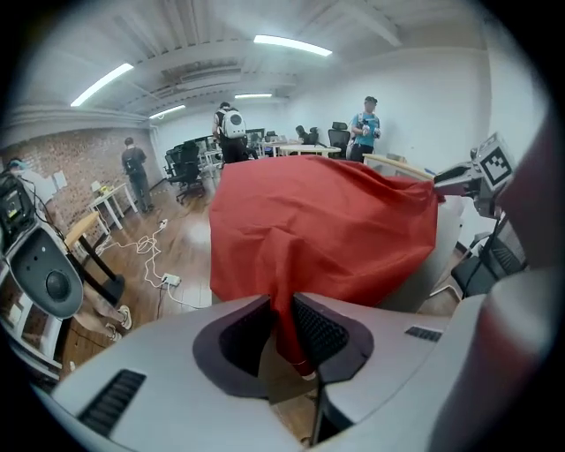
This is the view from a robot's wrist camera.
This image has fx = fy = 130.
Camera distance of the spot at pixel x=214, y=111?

3.63m

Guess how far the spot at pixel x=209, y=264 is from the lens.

1.11m

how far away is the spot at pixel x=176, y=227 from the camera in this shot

1.60m

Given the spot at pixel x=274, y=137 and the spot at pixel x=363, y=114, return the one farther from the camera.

The spot at pixel x=274, y=137

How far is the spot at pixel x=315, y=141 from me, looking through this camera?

3.43m

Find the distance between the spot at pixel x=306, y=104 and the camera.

3.23m

